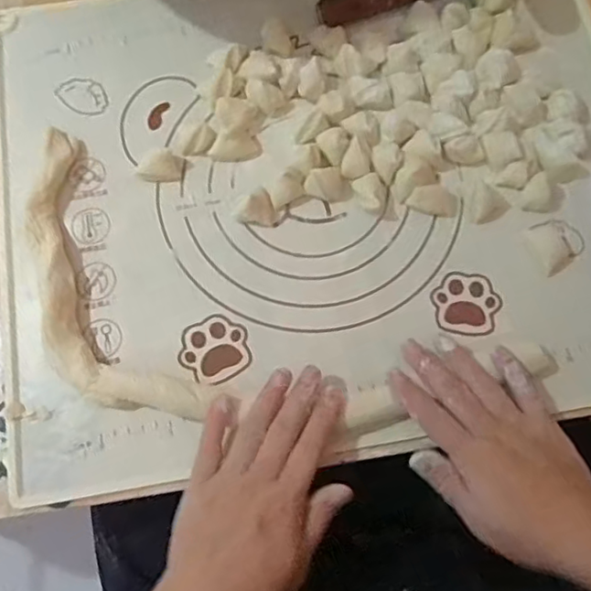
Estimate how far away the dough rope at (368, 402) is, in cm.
42.2
